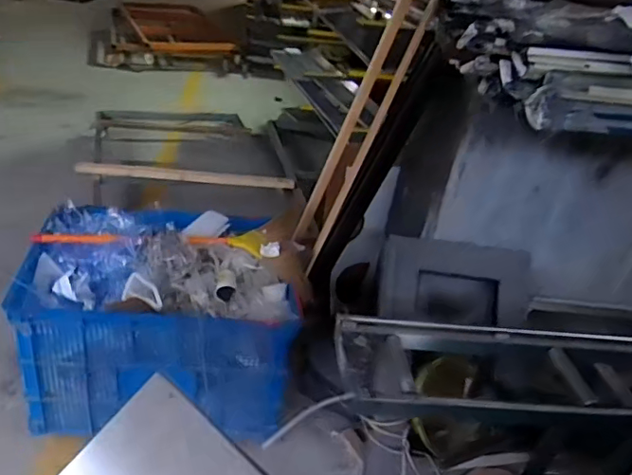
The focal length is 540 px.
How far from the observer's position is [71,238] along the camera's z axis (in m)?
1.69

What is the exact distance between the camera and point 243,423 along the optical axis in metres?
1.69

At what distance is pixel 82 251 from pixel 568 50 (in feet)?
4.61

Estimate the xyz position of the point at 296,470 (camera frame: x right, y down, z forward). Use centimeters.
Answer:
(-7.4, 83.2, 194.1)

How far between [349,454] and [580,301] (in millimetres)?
1067

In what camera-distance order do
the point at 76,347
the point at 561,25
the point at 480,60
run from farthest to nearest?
the point at 76,347, the point at 480,60, the point at 561,25

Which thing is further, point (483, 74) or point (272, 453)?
point (272, 453)

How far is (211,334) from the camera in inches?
61.75

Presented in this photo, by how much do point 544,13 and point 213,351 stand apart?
1183 mm

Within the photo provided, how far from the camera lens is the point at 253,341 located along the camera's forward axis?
1600mm

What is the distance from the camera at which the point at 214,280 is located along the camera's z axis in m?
1.67

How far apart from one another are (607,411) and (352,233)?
3.311 ft

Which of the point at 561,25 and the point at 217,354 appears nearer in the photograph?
the point at 561,25

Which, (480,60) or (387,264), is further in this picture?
(387,264)

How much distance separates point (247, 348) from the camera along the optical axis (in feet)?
5.27

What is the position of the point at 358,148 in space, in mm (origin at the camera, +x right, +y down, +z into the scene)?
(143, -306, 1860)

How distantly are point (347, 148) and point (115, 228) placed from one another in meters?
0.84

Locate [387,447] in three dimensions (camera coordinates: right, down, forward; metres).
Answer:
(0.218, 0.653, 1.717)

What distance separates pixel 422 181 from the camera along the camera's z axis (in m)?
1.94

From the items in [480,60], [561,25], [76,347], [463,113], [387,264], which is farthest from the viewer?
[387,264]

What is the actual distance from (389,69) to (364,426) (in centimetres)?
115.6

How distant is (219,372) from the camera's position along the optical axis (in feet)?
5.26

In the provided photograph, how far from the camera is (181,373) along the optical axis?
1569 mm
